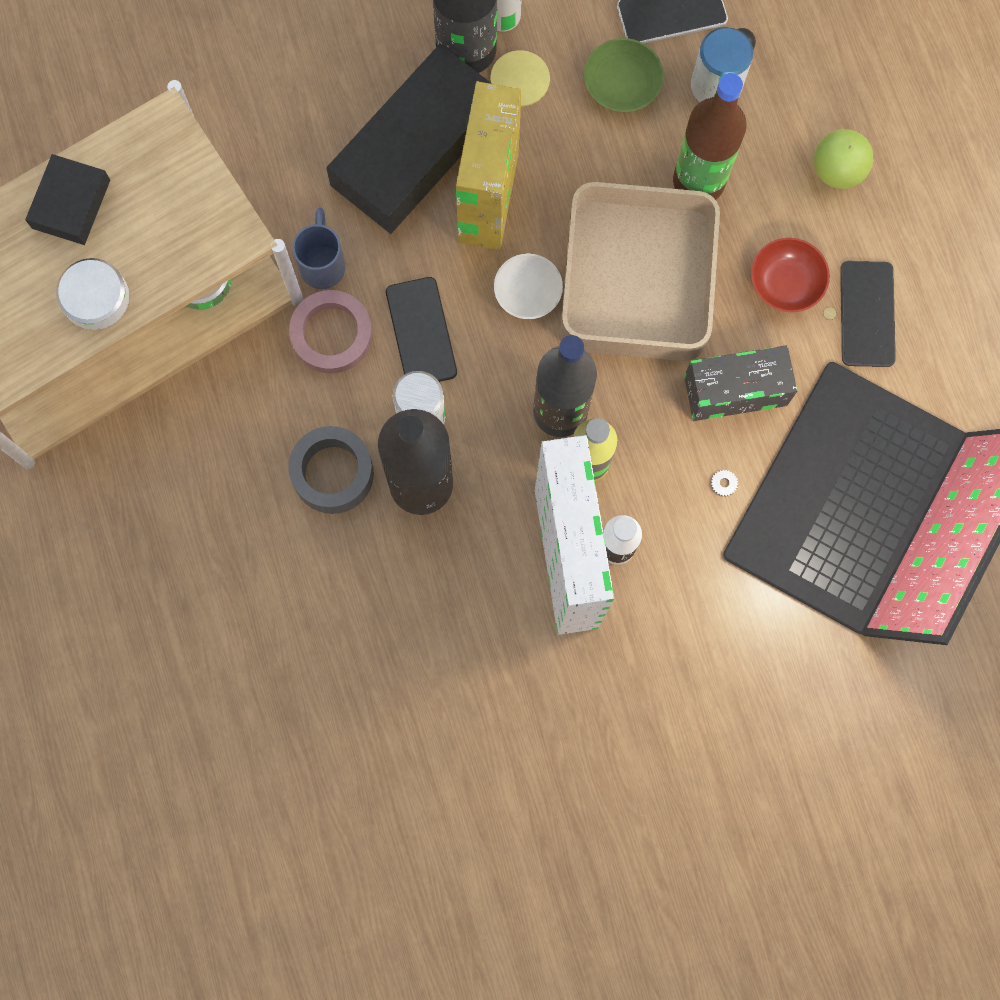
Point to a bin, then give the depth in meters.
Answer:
(641,270), 2.268 meters

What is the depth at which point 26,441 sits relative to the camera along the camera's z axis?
2.198 m

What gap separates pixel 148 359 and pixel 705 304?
776 millimetres

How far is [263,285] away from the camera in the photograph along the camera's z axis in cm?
224.5

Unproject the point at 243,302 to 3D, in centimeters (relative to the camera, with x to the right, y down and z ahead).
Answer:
(-35.7, -27.5, 224.0)

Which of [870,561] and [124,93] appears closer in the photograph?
[870,561]

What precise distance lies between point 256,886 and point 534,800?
379 millimetres

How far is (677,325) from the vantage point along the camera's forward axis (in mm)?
2253

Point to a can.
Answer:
(92,294)

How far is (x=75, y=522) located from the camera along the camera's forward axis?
7.195 ft

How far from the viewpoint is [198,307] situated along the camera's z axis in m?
2.223

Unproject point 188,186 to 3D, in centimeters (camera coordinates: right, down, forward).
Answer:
(-39.8, -40.1, 205.9)

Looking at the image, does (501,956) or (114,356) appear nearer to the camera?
(501,956)

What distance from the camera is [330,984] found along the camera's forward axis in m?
2.075

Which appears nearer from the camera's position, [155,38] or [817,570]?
[817,570]

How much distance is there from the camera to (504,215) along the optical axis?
87.47 inches

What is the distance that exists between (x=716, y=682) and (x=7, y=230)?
1.092 meters

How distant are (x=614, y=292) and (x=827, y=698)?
631mm

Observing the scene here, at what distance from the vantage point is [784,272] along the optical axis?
2268 millimetres
